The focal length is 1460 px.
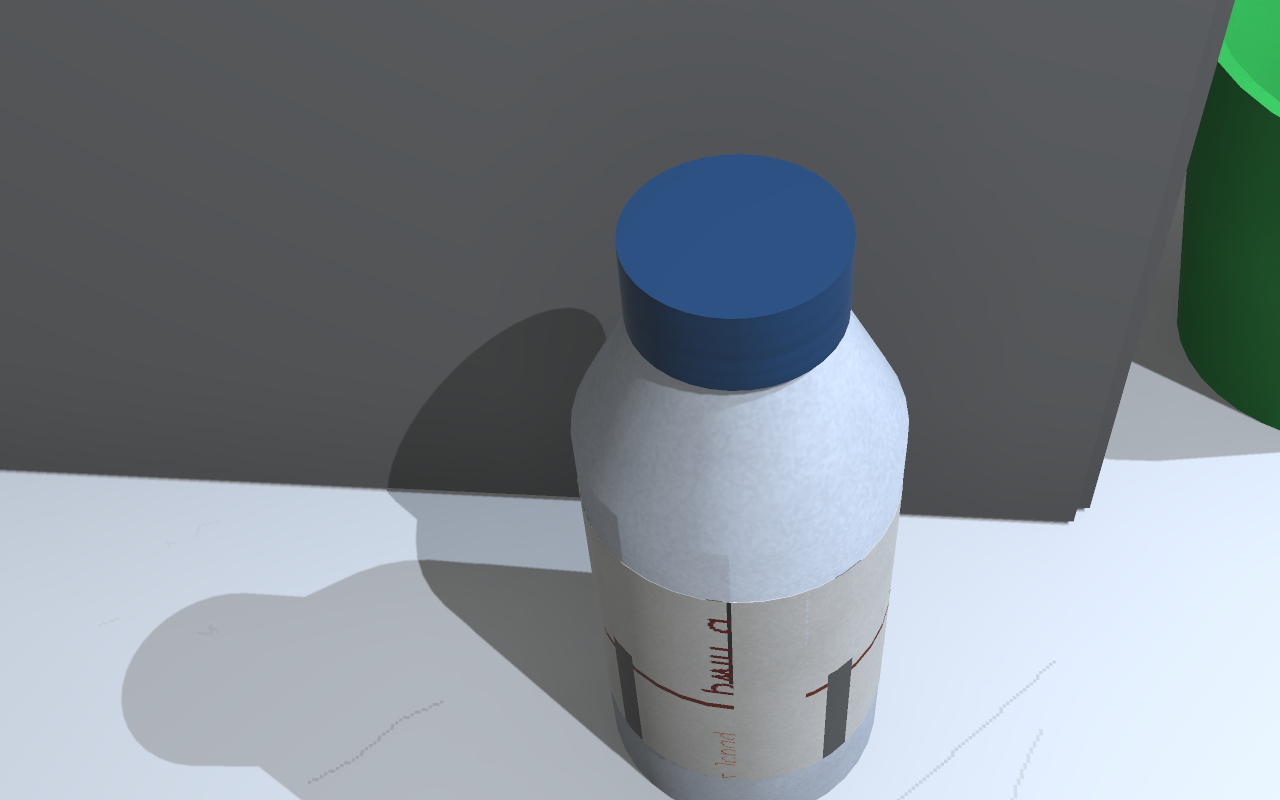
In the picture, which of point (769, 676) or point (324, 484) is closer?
point (769, 676)

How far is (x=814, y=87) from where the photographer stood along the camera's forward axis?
0.709ft

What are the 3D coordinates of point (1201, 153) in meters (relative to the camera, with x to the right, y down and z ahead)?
(0.106, -0.047, 0.275)

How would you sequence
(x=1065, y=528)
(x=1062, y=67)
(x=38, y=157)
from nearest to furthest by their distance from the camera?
(x=1062, y=67)
(x=38, y=157)
(x=1065, y=528)

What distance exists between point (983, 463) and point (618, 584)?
3.75 inches

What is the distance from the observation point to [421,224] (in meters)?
0.246

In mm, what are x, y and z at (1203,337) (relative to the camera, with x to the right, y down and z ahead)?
(117, -13, 304)

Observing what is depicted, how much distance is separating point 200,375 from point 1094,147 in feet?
0.558

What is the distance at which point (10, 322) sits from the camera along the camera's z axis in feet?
0.911

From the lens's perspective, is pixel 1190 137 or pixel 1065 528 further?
pixel 1065 528

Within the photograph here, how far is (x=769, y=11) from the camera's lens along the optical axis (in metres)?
0.207

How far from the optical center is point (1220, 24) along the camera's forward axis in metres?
0.205

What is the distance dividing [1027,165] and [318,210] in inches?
4.57

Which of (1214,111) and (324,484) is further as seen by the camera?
(324,484)

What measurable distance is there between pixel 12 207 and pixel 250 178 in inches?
1.81

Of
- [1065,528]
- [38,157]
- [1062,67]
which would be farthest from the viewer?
[1065,528]

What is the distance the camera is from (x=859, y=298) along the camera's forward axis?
0.248m

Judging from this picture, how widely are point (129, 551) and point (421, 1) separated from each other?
0.146 m

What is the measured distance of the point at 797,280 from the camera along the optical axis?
17.6 centimetres

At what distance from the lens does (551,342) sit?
0.265 m

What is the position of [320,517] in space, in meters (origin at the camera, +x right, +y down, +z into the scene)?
(-0.067, 0.024, 0.303)

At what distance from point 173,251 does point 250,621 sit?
7.6 cm

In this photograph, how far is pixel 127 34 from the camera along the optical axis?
222mm
